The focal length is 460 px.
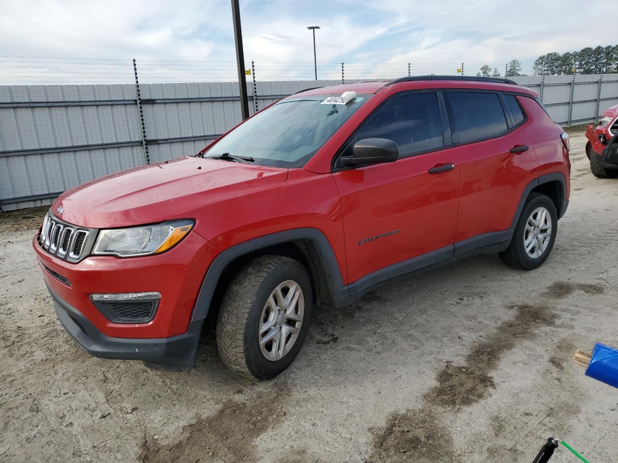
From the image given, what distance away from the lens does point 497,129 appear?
392cm

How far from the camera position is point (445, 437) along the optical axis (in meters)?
2.25

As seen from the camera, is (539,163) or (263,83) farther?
(263,83)

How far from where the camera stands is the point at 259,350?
8.54 ft

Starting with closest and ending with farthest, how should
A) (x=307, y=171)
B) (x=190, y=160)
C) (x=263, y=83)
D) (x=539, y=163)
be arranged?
(x=307, y=171) → (x=190, y=160) → (x=539, y=163) → (x=263, y=83)

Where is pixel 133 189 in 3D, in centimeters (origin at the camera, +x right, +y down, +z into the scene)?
(-99, -24, 261)

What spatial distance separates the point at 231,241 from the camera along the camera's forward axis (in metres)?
2.39

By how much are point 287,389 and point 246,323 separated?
522mm

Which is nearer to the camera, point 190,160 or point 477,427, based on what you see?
point 477,427

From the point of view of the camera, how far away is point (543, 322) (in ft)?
11.1

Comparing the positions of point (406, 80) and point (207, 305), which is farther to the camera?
point (406, 80)

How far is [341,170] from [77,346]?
7.39ft

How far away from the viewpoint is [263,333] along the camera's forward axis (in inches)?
105

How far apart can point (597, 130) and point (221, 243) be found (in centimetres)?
820

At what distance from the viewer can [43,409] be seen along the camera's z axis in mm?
2613

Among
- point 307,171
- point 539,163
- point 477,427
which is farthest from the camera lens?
point 539,163

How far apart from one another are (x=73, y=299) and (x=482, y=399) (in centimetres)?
224

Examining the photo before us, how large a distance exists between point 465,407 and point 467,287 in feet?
5.86

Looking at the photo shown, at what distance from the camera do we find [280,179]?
2674mm

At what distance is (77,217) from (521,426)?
2.51 meters

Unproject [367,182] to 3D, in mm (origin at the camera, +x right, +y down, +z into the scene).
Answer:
(377, -318, 2959)

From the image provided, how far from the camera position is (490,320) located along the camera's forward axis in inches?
136

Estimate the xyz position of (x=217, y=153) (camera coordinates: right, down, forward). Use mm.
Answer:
(-707, -599, 3543)
